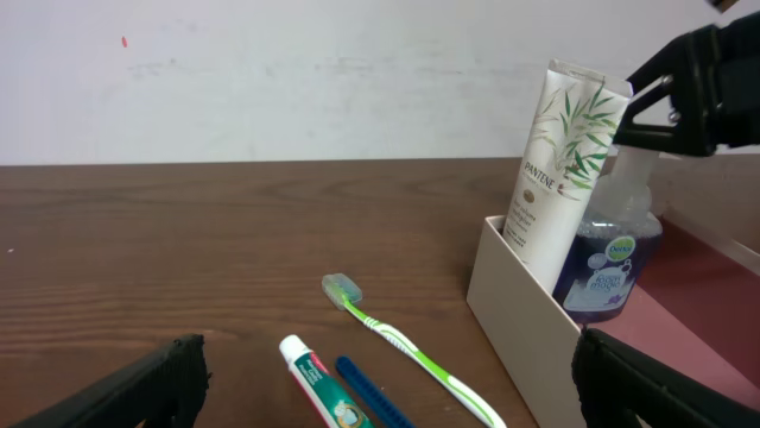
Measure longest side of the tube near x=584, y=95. 5.0 in
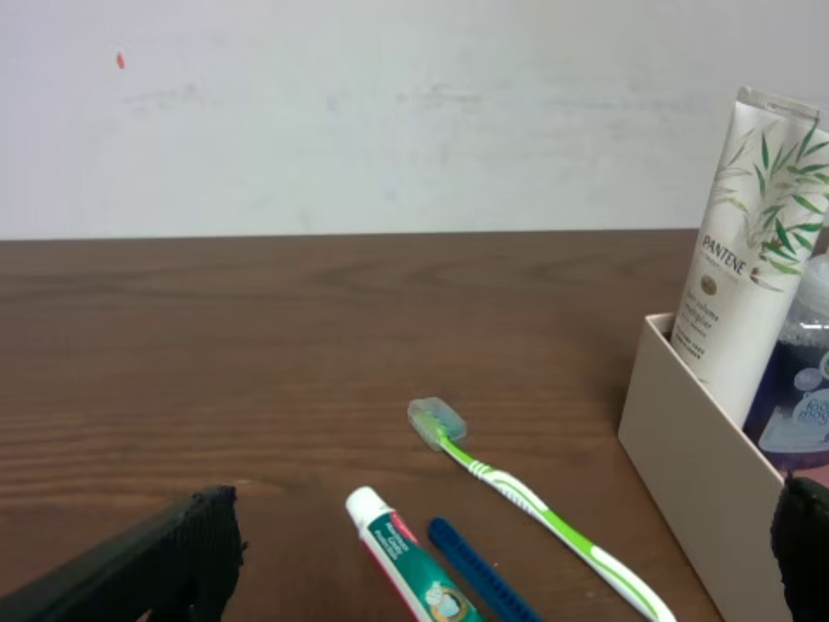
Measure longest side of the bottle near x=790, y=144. 5.0 in
